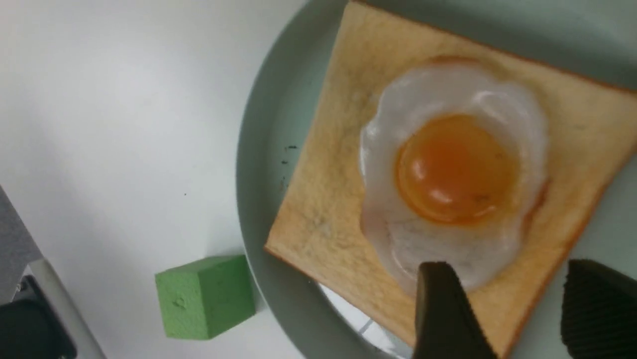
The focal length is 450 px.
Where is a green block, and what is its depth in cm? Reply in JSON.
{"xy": [204, 288], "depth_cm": 22.6}
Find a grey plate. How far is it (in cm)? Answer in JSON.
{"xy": [574, 34], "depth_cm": 14.9}
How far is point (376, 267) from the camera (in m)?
0.188
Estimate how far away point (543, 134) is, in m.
0.145
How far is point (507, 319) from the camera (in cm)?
16.3
